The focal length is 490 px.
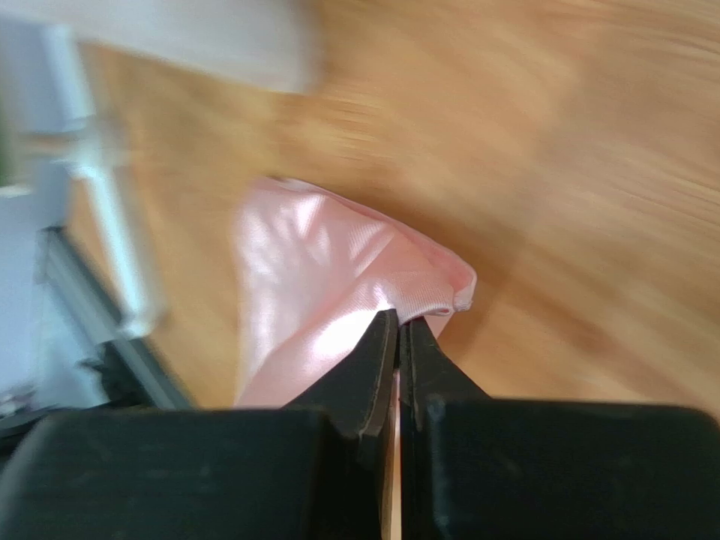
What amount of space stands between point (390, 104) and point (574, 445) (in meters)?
0.250

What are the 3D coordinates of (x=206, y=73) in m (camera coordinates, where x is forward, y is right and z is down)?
(0.373, -0.115, -0.148)

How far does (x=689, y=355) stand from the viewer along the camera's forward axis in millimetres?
177

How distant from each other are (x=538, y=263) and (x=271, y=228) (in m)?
0.194

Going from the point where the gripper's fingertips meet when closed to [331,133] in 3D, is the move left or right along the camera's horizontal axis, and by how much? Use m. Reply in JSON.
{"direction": "left", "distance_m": 0.027}

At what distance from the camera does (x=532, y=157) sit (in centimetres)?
21.0

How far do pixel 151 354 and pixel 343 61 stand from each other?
363mm

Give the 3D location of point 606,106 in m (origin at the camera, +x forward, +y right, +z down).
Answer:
(0.186, 0.099, -0.066)

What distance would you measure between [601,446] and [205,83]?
1.313 feet

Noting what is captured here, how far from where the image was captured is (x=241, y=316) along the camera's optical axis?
0.382m

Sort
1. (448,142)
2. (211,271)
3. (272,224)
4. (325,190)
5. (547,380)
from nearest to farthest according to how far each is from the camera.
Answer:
(547,380) → (448,142) → (325,190) → (272,224) → (211,271)

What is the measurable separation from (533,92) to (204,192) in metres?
0.276

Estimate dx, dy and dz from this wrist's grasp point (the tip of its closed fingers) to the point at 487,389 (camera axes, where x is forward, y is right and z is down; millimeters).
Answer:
(92, 54, 44)

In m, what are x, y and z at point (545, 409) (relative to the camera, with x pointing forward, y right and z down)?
(0.033, 0.013, 0.010)

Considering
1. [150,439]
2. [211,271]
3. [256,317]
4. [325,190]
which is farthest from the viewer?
[211,271]

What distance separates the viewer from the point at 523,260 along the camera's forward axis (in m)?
0.219

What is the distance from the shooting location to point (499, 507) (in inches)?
1.14

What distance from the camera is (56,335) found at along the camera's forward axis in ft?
2.252

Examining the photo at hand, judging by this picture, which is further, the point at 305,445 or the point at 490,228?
the point at 490,228

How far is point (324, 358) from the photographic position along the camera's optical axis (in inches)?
13.07

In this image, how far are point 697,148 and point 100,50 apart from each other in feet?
1.720

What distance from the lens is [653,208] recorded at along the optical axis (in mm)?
179

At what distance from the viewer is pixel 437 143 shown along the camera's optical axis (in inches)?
9.55

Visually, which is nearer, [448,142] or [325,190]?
[448,142]

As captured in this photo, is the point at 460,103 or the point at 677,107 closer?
the point at 677,107

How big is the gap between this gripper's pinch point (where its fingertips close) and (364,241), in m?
0.136

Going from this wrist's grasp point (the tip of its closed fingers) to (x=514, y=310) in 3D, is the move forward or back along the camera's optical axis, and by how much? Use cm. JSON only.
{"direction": "forward", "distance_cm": 7.6}
